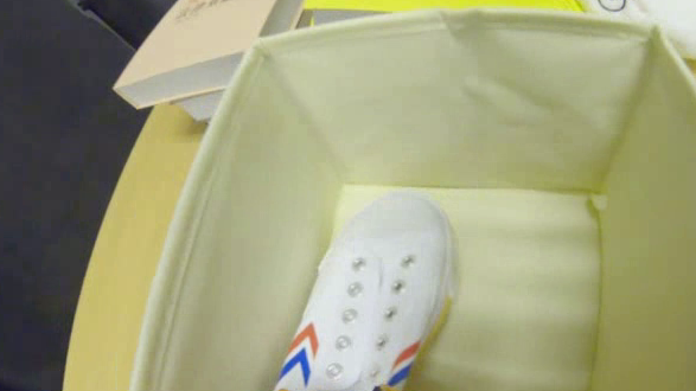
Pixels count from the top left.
Which would the camera see as farther away: the spot at (122, 116) or the spot at (650, 179)?
The spot at (122, 116).
Relative to the camera, is the spot at (304, 345) nearer than the spot at (471, 12)?
Nope.
Find the distance between the spot at (255, 25) and the camera. I need it in cm.
26 cm.
Which one is deeper in the image, the spot at (259, 329) or the spot at (183, 49)?
The spot at (183, 49).
How far would I have to move to get from the spot at (259, 329) to the spot at (255, 25) in a straight line (cm)?
25 cm.
Please give distance of the spot at (304, 345) from the spot at (122, 116). I need it in cm.
74 cm.
